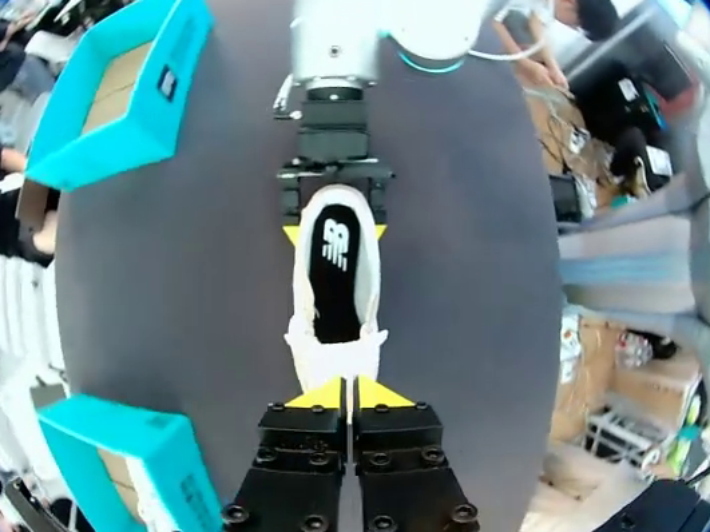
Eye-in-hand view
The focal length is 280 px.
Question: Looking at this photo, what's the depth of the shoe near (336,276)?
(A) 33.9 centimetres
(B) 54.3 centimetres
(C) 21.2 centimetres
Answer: (A)

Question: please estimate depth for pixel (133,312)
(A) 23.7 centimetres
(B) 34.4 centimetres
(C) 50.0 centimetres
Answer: (B)

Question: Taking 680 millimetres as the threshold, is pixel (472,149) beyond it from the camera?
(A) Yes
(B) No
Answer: (B)

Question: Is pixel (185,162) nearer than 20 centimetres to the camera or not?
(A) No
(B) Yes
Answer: (A)

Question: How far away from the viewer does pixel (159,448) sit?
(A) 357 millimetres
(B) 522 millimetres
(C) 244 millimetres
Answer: (C)

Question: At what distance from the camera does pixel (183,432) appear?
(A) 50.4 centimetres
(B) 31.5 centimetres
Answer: (B)

